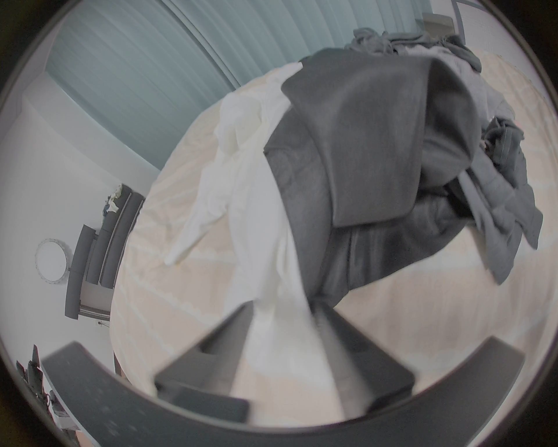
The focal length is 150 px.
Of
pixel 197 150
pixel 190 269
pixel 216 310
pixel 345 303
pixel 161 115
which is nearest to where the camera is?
pixel 345 303

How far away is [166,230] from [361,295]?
35.9 cm

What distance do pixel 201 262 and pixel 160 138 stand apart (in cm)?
197.6

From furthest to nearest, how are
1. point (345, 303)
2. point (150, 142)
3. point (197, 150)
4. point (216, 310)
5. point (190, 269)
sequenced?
1. point (150, 142)
2. point (197, 150)
3. point (190, 269)
4. point (216, 310)
5. point (345, 303)

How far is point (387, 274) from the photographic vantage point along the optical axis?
0.093 metres

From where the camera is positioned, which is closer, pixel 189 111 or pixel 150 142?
pixel 189 111

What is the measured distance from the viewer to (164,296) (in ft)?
0.642

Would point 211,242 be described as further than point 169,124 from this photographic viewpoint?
No

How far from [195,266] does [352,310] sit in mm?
193

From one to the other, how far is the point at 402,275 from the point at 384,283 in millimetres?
15

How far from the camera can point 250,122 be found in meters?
0.174

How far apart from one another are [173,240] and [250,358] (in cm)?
23.8

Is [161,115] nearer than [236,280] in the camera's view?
No

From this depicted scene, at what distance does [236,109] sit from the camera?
188 millimetres

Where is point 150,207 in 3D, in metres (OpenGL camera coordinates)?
(-0.459, 0.058, -0.437)

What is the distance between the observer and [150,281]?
0.767 feet

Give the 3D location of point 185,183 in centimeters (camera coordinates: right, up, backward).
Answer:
(-23.6, 10.2, -33.8)

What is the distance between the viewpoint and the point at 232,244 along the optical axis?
0.575 ft

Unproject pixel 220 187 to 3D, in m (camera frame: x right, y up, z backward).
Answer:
(-0.087, 0.054, -0.214)

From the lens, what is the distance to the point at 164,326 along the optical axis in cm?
17.1

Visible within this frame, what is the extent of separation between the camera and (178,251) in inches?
7.77

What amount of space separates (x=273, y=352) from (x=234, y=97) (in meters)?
0.342

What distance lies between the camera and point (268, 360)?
0.102m
